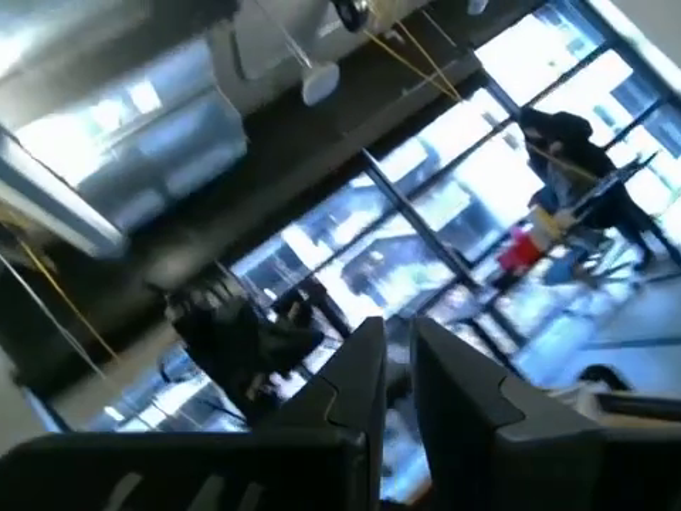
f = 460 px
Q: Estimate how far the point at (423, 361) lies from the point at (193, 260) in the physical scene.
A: Close to 3582mm.
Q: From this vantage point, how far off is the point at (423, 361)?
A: Roughly 87mm from the viewpoint.
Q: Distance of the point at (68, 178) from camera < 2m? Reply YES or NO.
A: NO
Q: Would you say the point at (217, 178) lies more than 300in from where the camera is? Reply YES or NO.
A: NO
